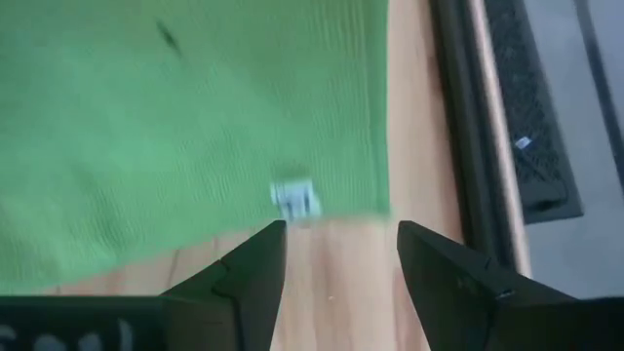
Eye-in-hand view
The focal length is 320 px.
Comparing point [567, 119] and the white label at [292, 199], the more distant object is point [567, 119].
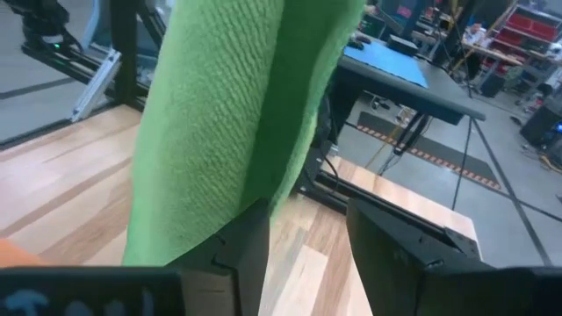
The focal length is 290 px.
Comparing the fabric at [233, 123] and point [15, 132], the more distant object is point [15, 132].
